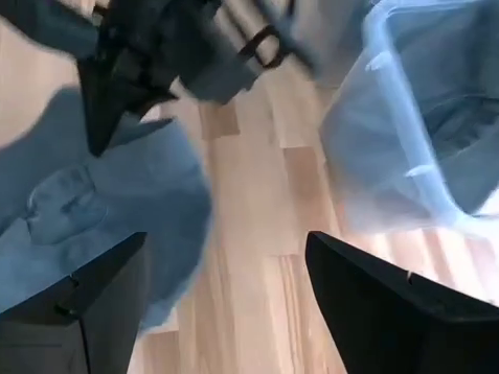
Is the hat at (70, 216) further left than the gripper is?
yes
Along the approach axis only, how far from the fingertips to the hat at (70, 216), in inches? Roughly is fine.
7 in
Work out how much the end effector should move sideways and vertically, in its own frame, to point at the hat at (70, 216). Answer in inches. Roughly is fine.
left 5 in, then down 3 in
